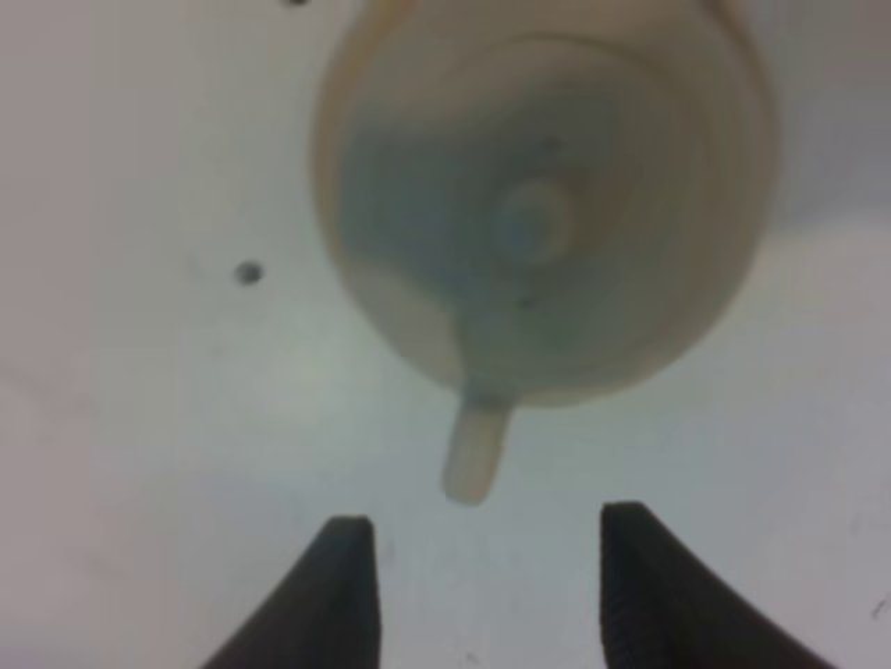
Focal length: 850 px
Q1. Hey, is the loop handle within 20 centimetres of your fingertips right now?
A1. Yes

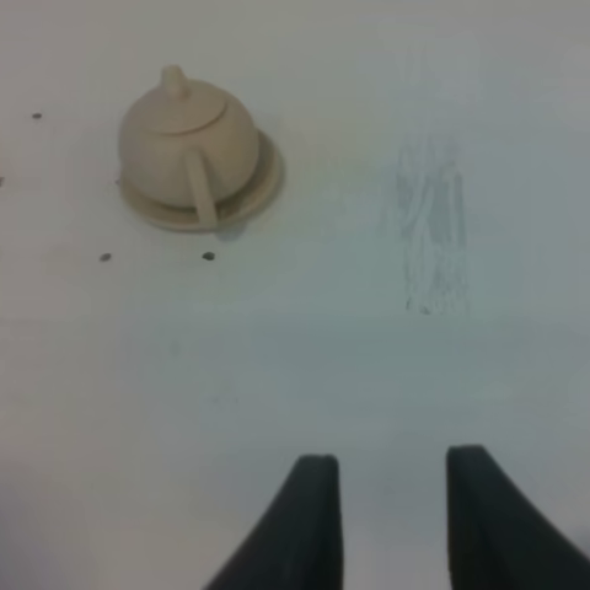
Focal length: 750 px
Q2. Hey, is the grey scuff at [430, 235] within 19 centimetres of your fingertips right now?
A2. No

